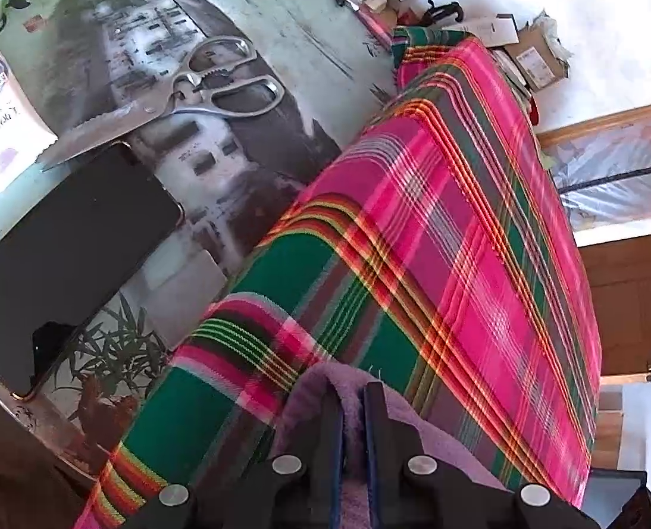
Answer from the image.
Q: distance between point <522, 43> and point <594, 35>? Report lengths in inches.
It comes to 12 inches.
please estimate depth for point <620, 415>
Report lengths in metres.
Close to 1.05 metres.
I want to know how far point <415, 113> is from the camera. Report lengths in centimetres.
That's 23 centimetres.
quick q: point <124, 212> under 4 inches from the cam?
no
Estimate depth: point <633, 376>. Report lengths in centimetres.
83 centimetres.
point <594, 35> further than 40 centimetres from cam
yes
